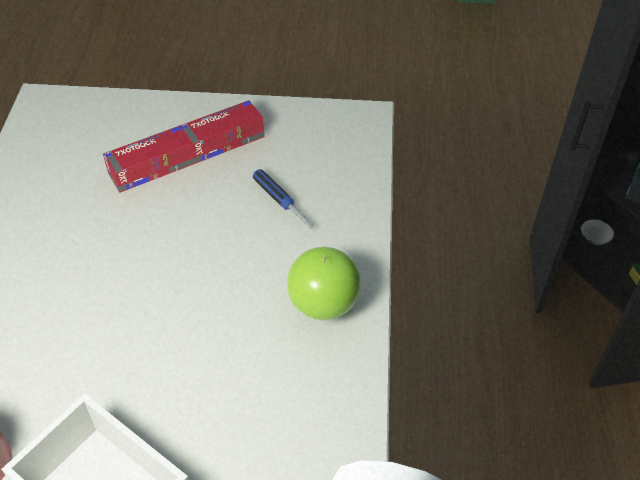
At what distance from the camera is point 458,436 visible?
1.861m

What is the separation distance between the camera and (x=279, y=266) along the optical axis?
3.265ft

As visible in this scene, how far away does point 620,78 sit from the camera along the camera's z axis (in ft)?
4.957

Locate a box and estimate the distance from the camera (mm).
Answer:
[184, 145], 1074 mm

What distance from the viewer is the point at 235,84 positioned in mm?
2640

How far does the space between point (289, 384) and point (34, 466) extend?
26.5 cm

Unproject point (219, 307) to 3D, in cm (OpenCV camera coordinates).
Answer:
(-11.5, 7.7, 95.6)

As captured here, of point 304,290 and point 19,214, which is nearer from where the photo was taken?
point 304,290

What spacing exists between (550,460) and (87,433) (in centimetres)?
126.4

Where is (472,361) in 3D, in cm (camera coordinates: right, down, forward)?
(36.3, 28.9, 198.7)

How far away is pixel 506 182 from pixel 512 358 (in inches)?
23.17

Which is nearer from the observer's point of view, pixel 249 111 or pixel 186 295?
pixel 186 295

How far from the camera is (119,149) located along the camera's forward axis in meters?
1.069

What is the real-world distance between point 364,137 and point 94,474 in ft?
1.855

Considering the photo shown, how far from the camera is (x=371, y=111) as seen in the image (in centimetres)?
117.5

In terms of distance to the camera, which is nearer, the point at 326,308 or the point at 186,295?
the point at 326,308

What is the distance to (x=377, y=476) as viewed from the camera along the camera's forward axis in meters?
0.384

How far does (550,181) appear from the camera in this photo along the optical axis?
202.7 centimetres
